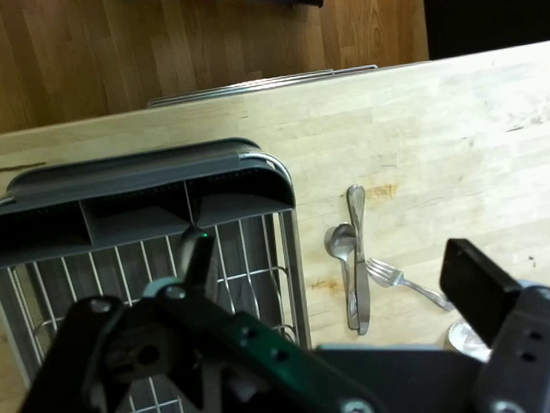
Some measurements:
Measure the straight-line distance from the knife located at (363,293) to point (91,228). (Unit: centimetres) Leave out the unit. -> 43.2
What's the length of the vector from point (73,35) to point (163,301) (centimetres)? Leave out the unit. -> 135.1
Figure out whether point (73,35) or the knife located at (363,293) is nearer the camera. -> knife located at (363,293)
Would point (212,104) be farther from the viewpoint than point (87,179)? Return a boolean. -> True
